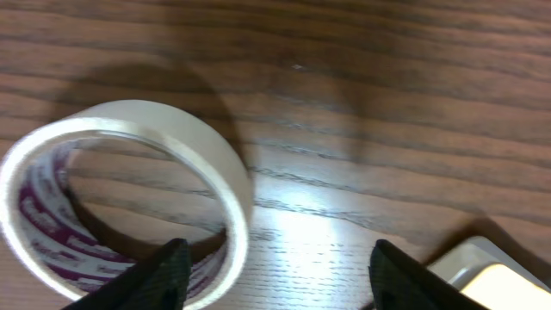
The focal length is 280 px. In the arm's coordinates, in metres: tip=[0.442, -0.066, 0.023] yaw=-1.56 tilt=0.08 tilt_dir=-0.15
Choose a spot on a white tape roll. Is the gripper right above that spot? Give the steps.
White tape roll: at (56, 248)
Where the gripper would land: (274, 204)
Error right in the image ≈ -0.090 m
Error up in the image ≈ -0.011 m
Image right, in the arm's axes = (cos(yaw), sin(yaw)) = (cos(-1.56), sin(-1.56)) = (0.011, -1.000)
Image up, in the arm's axes = (-sin(yaw), cos(yaw)) = (1.000, 0.011)
Move = error right * image right + error up * image up = -0.090 * (0.011, -1.000) + (-0.011) * (1.000, 0.011) = (-0.012, 0.090) m
New position = tip + move = (0.442, -0.066) + (-0.012, 0.090) = (0.430, 0.024) m
Length of the move = sqrt((-0.012)^2 + 0.090^2) = 0.091 m
Lined up (within 0.02 m)? 0.091 >= 0.02, so no
